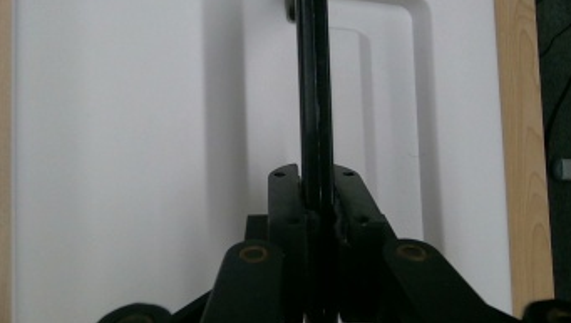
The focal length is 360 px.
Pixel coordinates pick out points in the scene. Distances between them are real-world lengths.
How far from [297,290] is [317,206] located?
2.1cm

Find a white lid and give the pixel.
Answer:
(136, 134)

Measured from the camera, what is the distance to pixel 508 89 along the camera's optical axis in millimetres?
345

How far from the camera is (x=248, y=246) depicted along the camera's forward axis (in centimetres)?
7.5

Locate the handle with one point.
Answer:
(313, 94)

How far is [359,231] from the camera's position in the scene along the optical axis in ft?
0.256

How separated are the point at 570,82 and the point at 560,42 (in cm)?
14.0

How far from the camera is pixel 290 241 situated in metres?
0.079

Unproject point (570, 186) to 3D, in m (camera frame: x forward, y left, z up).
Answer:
(1.224, -0.956, -0.085)

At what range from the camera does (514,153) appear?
341 millimetres

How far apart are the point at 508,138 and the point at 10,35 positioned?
40.4 cm

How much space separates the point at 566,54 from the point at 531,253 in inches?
48.97

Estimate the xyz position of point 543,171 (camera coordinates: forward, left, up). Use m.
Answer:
(0.349, -0.247, -0.010)

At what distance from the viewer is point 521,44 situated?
1.157 feet

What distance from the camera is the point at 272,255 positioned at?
0.237 feet

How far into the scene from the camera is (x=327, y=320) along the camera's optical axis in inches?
3.36
